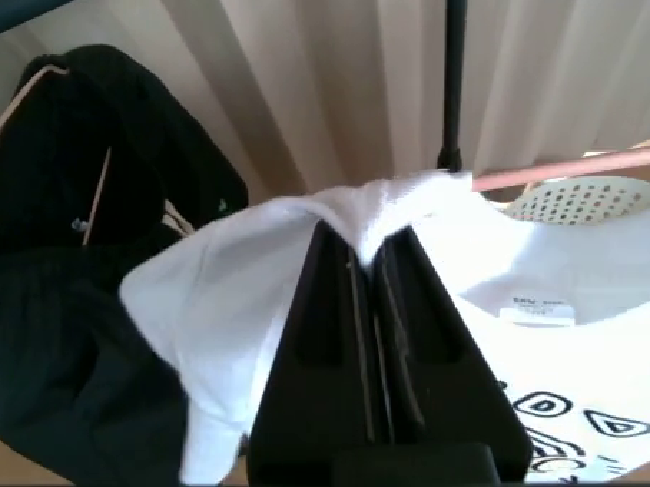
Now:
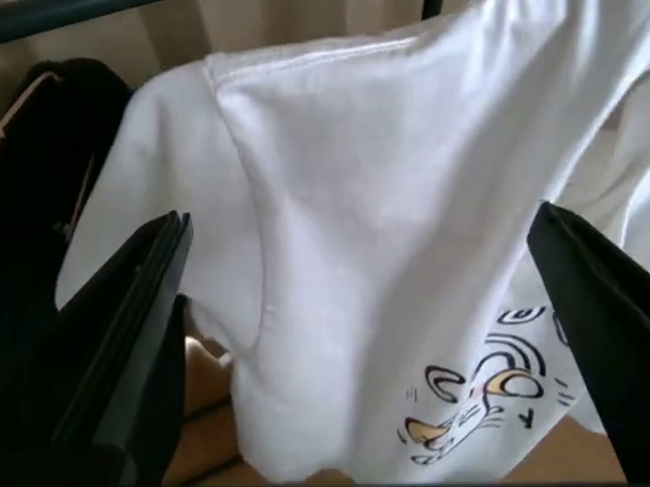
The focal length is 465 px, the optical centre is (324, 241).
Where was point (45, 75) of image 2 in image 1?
[44, 70]
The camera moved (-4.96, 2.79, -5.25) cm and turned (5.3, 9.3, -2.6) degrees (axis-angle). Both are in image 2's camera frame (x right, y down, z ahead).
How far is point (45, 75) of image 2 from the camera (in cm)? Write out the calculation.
Same point in image 1: (44, 70)
Lens distortion: small
With the camera's turn undone = (44, 70) rotated by (-5.3, -9.3, 2.6) degrees = (-51, 85)
Parallax in x = -51 − 45 = -96 px
Pixels from centre = -51 − 324 = -375 px
Depth = (focal length × move right − pixels from centre × move ahead) ÷ parallax = (465 × (-4.96) − (-375) × (-5.25)) ÷ (-96) = (-2306.4 − 1968.75) ÷ (-96) = -4275.15 ÷ (-96) = 44.5 cm
